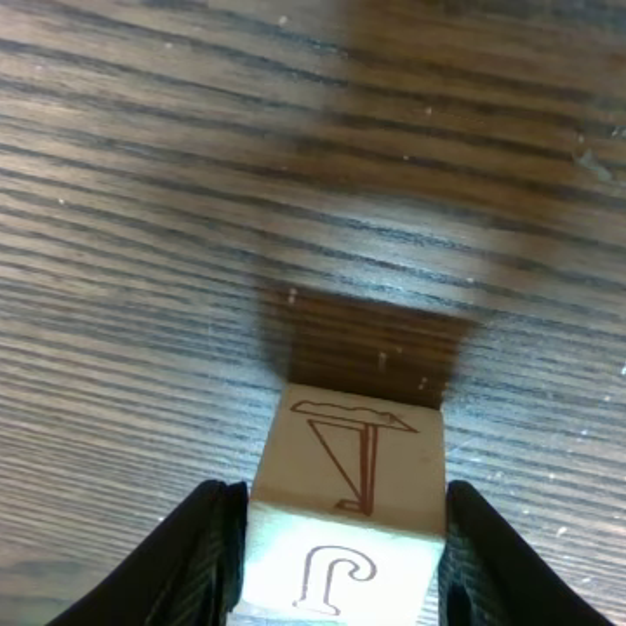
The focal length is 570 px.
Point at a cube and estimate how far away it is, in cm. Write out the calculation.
Pixel: (345, 513)
Edge pixels: (251, 497), (444, 517)
Span in pixels = √((444 - 251)² + (517 - 497)²) = 194 px
Real span ≈ 2.9 cm
Depth = focal length × real span / span in pixels = 570 × 2.9 / 194 = 8.5 cm
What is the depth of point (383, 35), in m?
0.076
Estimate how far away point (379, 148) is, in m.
0.084
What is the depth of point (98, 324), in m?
0.110
